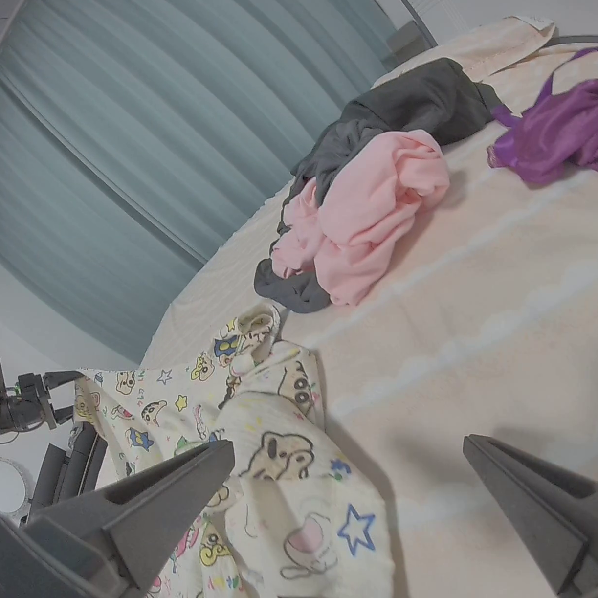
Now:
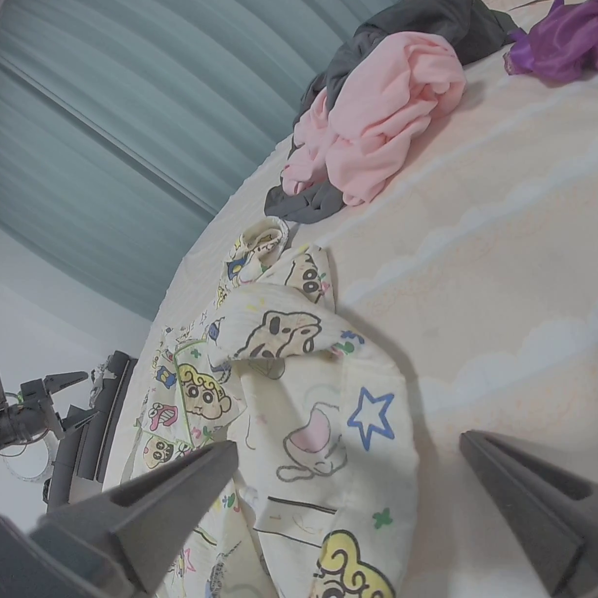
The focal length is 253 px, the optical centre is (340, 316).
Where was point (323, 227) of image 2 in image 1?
[312, 322]
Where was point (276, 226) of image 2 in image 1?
[268, 312]
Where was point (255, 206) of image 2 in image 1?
[245, 269]
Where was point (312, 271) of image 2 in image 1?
[302, 380]
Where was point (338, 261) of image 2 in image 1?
[326, 368]
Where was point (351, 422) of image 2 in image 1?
[341, 534]
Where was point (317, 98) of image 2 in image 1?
[307, 185]
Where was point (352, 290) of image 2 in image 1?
[339, 404]
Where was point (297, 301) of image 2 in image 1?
[290, 421]
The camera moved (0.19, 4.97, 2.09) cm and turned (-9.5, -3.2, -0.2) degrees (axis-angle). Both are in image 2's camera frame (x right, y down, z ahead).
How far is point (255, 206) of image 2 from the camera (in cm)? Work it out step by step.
In image 1: (245, 269)
Lens distortion: too large to triangulate
Depth ≈ 53.4 cm
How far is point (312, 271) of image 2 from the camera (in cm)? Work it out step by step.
In image 1: (302, 380)
Lens distortion: small
With the camera's turn undone = (302, 380) rotated by (9.5, 3.2, 0.2) degrees = (317, 336)
Disparity in y = 336 - 271 = 65 px
Pixels from centre = 336 - 316 = 20 px
Depth = (focal length * move down - pixels from centre * move ahead) / disparity = (253 * 4.97 - 20 * 2.09) / 65 = (1257.41 - 41.8) / 65 = 1215.61 / 65 = 18.7 cm
